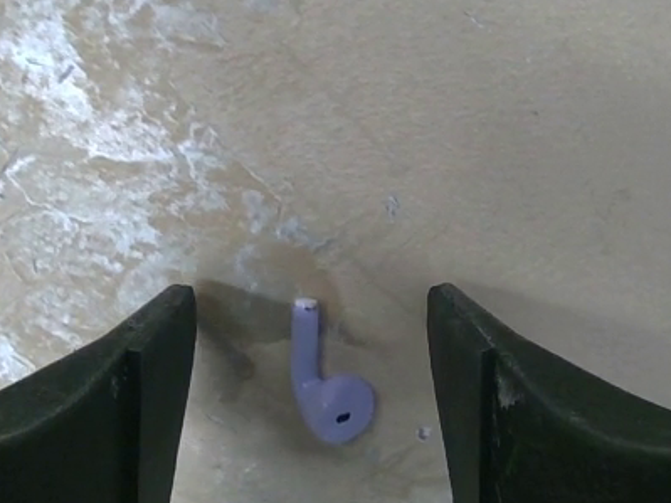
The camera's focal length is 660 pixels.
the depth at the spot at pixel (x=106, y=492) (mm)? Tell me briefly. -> Depth: 87 mm.
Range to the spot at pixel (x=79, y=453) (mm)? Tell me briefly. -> It's about 77 mm away.
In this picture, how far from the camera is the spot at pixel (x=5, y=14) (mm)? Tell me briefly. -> 146 mm or so.
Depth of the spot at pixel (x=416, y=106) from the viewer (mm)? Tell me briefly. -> The spot at pixel (x=416, y=106) sits about 149 mm away.
